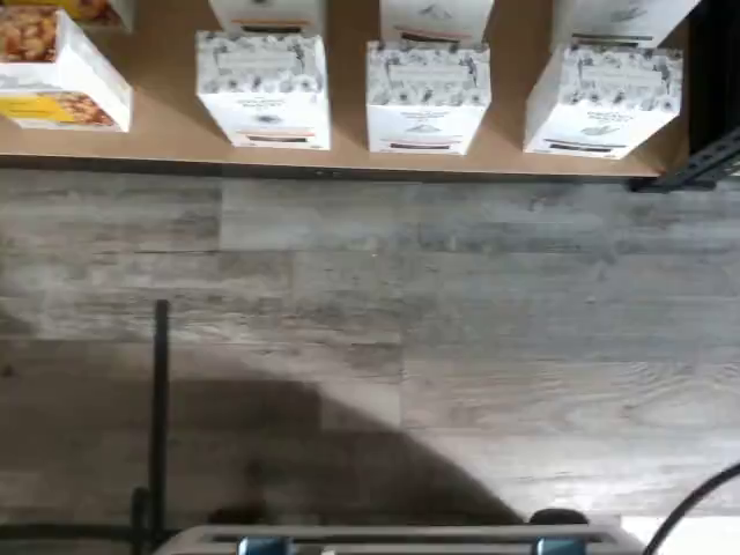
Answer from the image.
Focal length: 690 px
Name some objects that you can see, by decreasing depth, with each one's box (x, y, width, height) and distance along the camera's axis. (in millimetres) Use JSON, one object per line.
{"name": "white cardboard box", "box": [0, 7, 133, 125], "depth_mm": 698}
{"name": "white cardboard box", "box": [367, 42, 124, 113], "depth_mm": 687}
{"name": "white cardboard box", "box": [197, 31, 134, 118], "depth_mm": 686}
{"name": "white cardboard box", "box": [525, 44, 158, 116], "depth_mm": 683}

